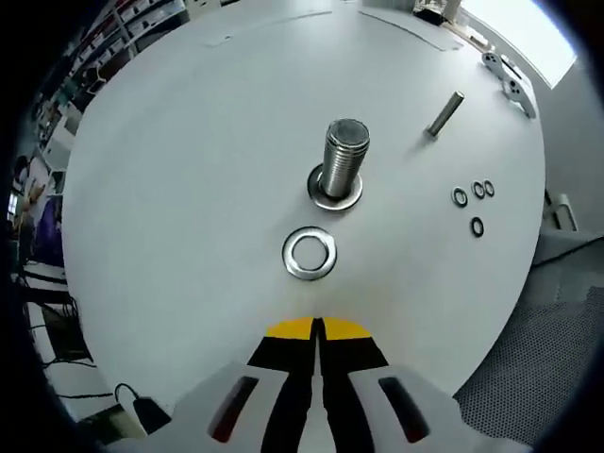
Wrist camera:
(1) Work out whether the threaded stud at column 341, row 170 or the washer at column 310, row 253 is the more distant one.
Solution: The washer
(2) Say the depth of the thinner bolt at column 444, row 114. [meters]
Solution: Around 0.125 m
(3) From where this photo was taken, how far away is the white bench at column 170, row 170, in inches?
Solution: Around 5.8 in
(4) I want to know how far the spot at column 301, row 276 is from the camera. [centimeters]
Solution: Around 12.8 cm
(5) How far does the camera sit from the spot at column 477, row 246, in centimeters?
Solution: Around 13.4 cm
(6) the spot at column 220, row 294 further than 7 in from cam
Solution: No
